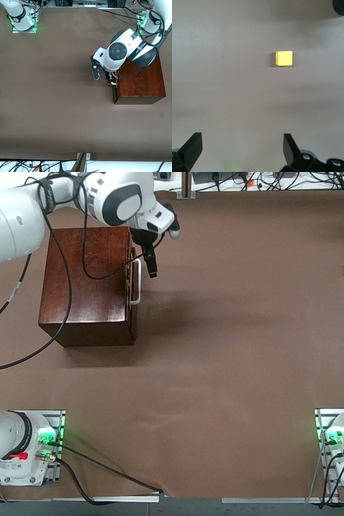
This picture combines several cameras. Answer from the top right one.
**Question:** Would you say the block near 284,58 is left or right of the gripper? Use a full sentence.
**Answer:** Relative to my fingers, the block near 284,58 is on my right.

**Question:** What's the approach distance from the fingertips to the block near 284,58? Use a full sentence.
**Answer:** The block near 284,58 lies ahead of the gripper tips, along the gripper axis, by 13.0 in.

